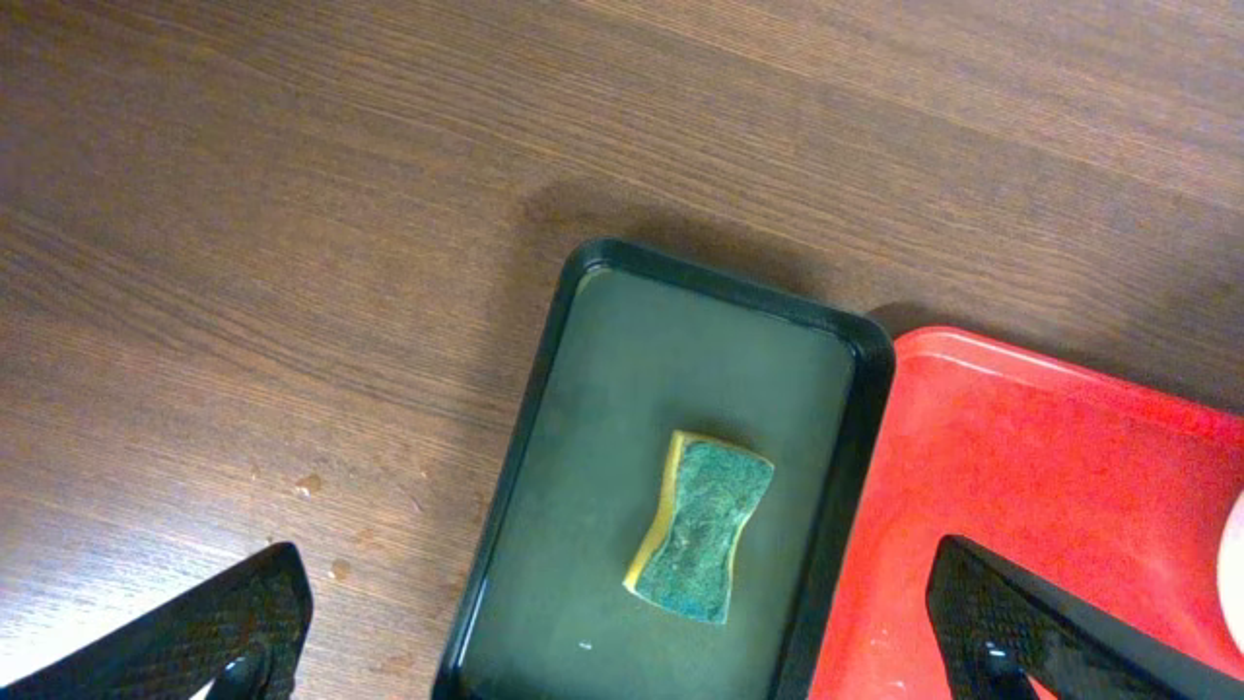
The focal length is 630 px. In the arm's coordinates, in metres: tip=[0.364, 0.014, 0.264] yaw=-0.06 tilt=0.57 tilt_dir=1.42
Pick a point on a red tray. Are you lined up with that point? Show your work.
Red tray: at (1046, 459)
Where the gripper would land: (593, 460)
Error right in the picture ≈ 0.276 m
Error up in the picture ≈ 0.002 m
Picture right, in the arm's axes = (cos(yaw), sin(yaw)) = (cos(-0.06), sin(-0.06)) = (0.998, -0.060)
Picture up, in the arm's axes = (-sin(yaw), cos(yaw)) = (0.060, 0.998)
Move = error right · picture right + error up · picture up = 0.276 · (0.998, -0.060) + 0.002 · (0.060, 0.998) = (0.276, -0.015) m
Goal = tip + move = (0.364, 0.014) + (0.276, -0.015) = (0.640, -0.001) m
Length of the move = √(0.276² + (-0.015)²) = 0.276 m
Lined up (within 0.02 m)? 0.276 ≥ 0.02, so no
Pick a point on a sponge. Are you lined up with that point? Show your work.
Sponge: at (714, 483)
Where the gripper would land: (593, 460)
Error right in the picture ≈ 0.065 m
Error up in the picture ≈ -0.011 m
Picture right, in the arm's axes = (cos(yaw), sin(yaw)) = (cos(-0.06), sin(-0.06)) = (0.998, -0.060)
Picture up, in the arm's axes = (-sin(yaw), cos(yaw)) = (0.060, 0.998)
Move = error right · picture right + error up · picture up = 0.065 · (0.998, -0.060) + (-0.011) · (0.060, 0.998) = (0.064, -0.015) m
Goal = tip + move = (0.364, 0.014) + (0.064, -0.015) = (0.428, -0.001) m
Length of the move = √(0.064² + (-0.015)²) = 0.066 m
Lined up (within 0.02 m)? 0.066 ≥ 0.02, so no
